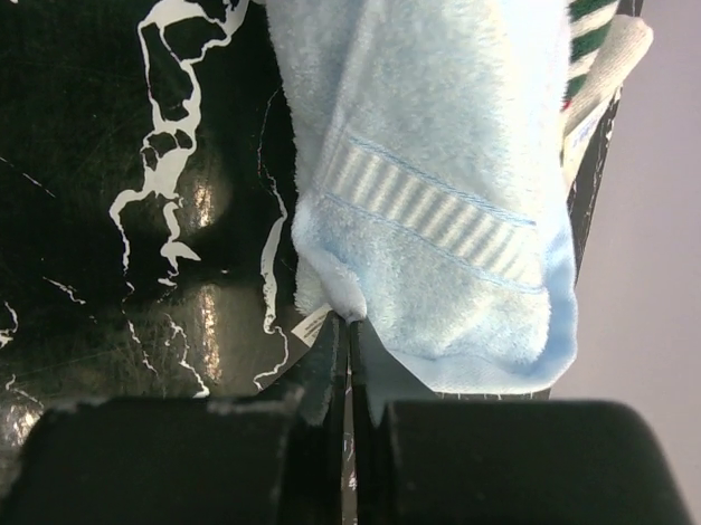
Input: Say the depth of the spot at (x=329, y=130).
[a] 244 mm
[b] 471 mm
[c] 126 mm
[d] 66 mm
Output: c
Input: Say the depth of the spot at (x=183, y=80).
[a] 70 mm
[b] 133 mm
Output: b
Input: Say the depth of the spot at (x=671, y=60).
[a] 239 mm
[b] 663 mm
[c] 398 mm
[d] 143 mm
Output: c
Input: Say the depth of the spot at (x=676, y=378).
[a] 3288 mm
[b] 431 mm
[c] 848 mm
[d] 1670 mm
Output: b
